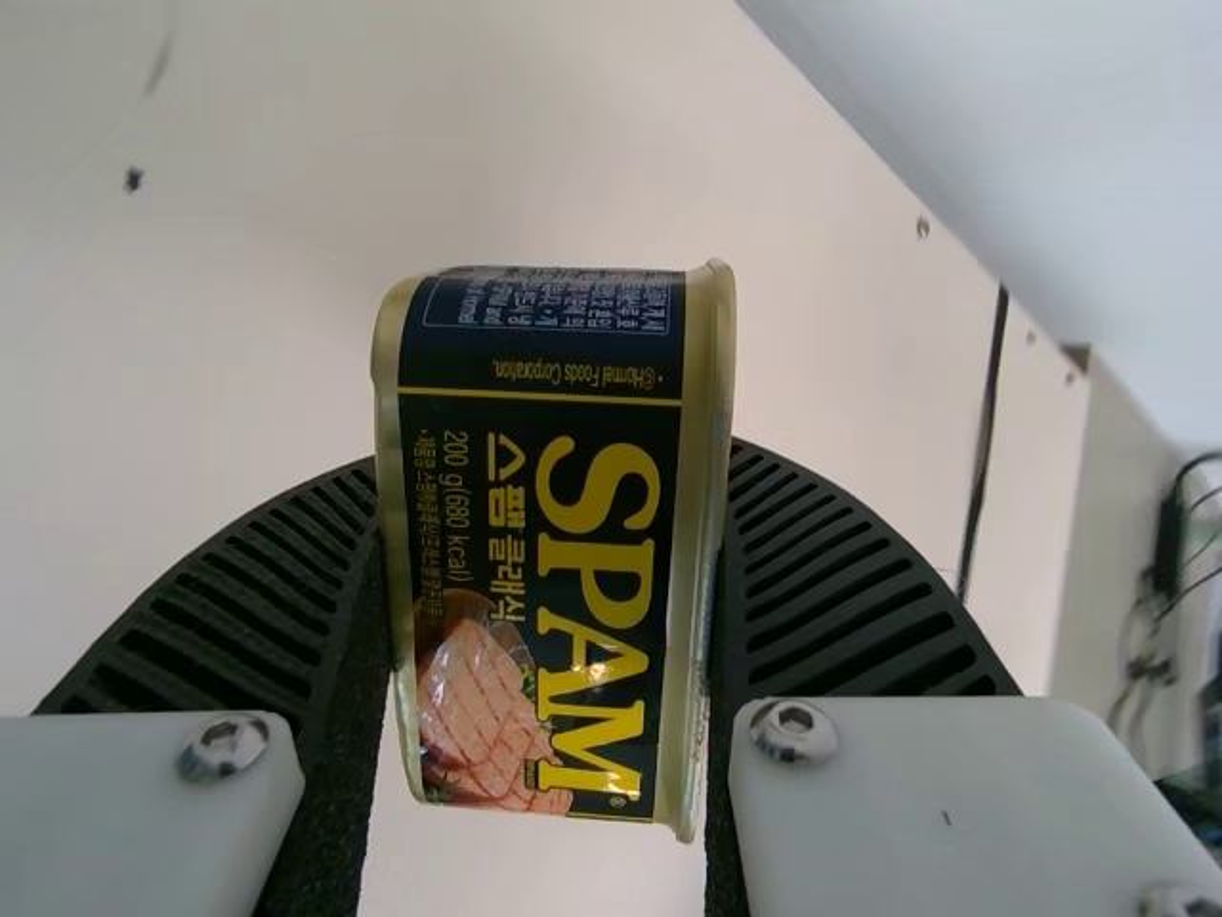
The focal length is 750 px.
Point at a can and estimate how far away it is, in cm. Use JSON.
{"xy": [548, 396], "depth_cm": 9.7}
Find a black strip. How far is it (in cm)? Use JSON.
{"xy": [1003, 295], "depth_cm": 68.5}
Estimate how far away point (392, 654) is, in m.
0.11
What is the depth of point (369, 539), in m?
0.10
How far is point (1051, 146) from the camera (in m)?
0.55
